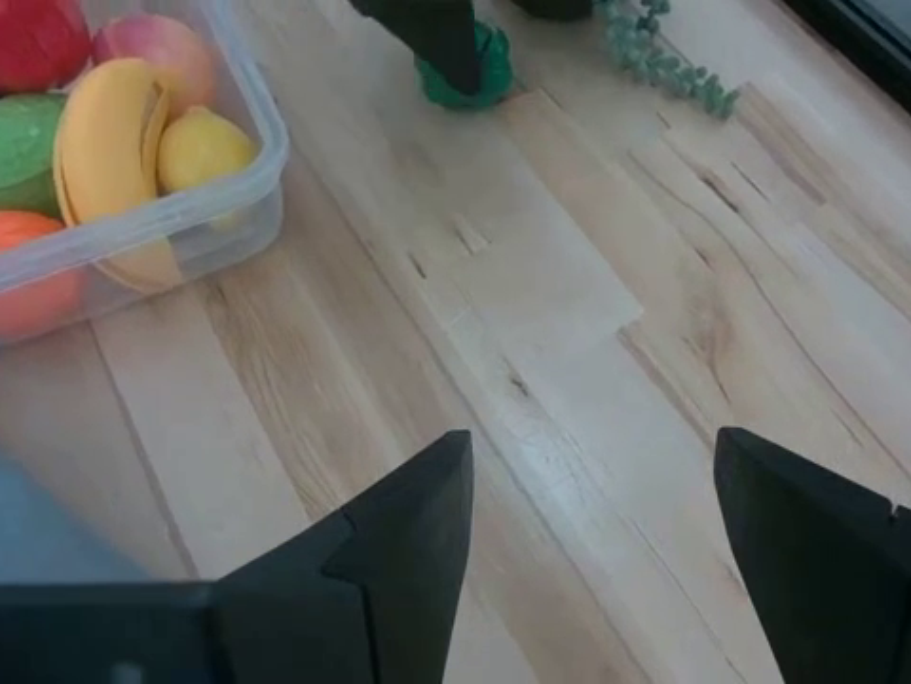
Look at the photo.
Report fingertip-to-banana range. Roughly is fine.
=> 251 mm
In the gripper frame, how far must I translate up or down so I'm aligned with the trailing sprig? Roughly is fine.
=> 82 mm up
Seen from my wrist camera, is the lemon above or below my line, and how far? Roughly is fine.
=> 42 mm up
Measure the sideways offset of the trailing sprig from the jaws. Roughly is fine.
=> 58 mm to the right
What side-to-side motion aligns the claw with the lemon? Roughly is fine.
=> 154 mm to the left
How far to go forward till I'm level with the trailing sprig? Roughly is fine.
=> 296 mm
